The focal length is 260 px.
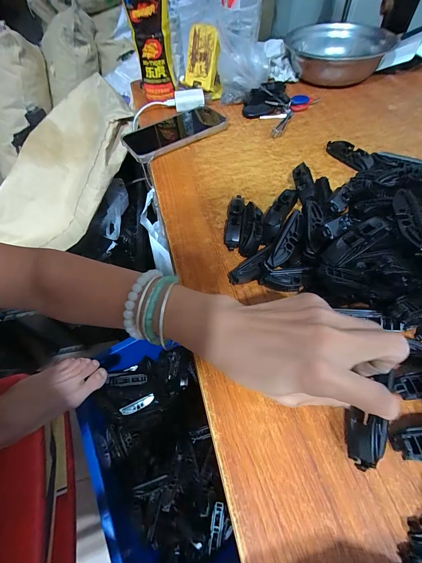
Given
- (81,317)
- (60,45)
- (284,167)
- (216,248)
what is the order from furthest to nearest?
1. (60,45)
2. (284,167)
3. (216,248)
4. (81,317)

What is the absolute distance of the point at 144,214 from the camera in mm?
686

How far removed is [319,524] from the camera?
0.536 feet

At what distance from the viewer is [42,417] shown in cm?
37.1

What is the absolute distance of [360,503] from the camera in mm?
168

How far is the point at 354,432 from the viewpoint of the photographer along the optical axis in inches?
6.78

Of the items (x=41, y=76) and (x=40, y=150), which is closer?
(x=40, y=150)

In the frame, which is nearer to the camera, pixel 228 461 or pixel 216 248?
pixel 228 461

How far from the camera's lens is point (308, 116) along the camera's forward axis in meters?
0.45

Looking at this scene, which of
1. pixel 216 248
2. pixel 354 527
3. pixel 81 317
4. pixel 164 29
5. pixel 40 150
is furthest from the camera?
pixel 40 150

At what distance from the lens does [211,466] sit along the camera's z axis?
1.571 ft

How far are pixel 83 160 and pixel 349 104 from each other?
0.65 m

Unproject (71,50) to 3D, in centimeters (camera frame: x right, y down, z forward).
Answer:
(-56.5, -93.2, 105.1)

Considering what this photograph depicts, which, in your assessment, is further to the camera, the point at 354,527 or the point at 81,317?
the point at 81,317

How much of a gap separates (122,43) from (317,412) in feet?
4.67

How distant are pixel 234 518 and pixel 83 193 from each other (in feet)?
2.32

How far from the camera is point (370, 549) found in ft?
0.51

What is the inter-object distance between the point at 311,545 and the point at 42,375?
0.41 metres

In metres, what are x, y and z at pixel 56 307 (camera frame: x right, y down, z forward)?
(-0.143, 0.024, 0.242)

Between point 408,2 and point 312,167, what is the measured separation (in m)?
0.56

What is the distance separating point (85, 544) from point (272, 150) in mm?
908

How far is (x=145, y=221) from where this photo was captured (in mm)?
716

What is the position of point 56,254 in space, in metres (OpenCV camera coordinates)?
(-0.147, -0.026, 0.247)
